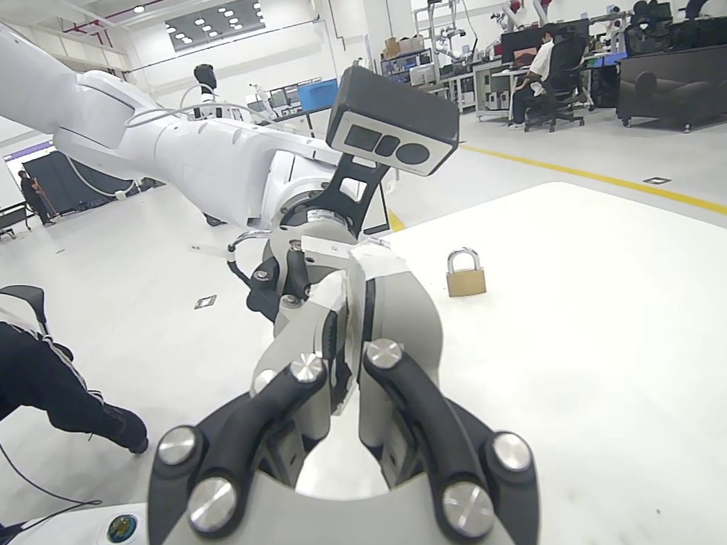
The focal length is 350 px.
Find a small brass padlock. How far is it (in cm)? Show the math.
Position in the image: (460, 281)
Edge pixels: (447, 274), (483, 269)
Size in pixels = sqrt((483 - 447)^2 + (274 - 269)^2) = 36 px
True size ≈ 4.1 cm
Depth = focal length * true size / size in pixels = 350 * 4.1 / 36 = 39.9 cm
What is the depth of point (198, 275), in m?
2.443
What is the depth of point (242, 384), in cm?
136.5
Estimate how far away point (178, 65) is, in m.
5.786
